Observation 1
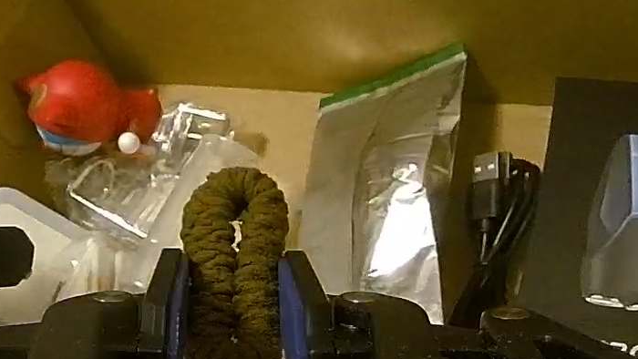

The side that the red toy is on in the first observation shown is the left.
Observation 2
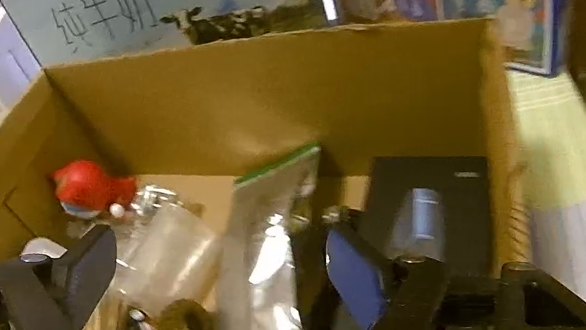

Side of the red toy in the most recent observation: left.
